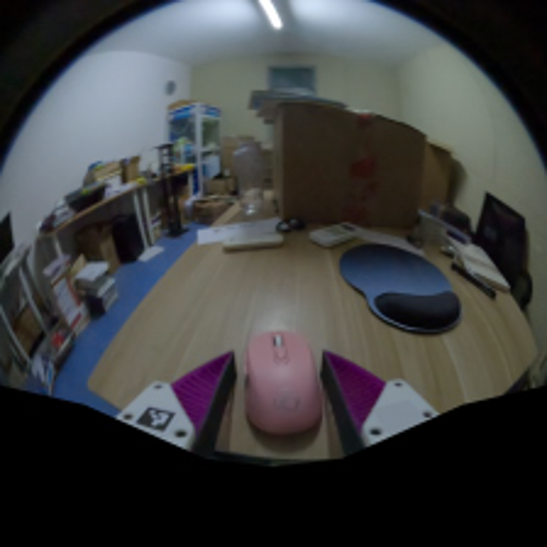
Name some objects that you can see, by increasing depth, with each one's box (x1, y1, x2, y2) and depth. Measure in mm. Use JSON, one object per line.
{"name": "pink computer mouse", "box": [244, 332, 322, 435], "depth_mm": 141}
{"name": "blue mouse pad", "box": [339, 244, 462, 335], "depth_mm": 291}
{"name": "white calculator", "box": [310, 222, 357, 247], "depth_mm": 433}
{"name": "large cardboard box", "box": [274, 103, 425, 227], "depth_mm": 451}
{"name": "white paper sheet", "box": [198, 217, 281, 244], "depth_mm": 477}
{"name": "white paper sheet", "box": [352, 225, 425, 256], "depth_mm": 480}
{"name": "clear plastic bottle", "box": [232, 142, 266, 215], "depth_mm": 537}
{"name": "large cardboard box", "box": [76, 222, 120, 274], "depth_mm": 1437}
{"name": "white shelving unit", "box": [168, 103, 220, 198], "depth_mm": 2591}
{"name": "large cardboard box", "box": [193, 198, 230, 225], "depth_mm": 2603}
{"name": "large cardboard box", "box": [205, 178, 234, 195], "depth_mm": 2953}

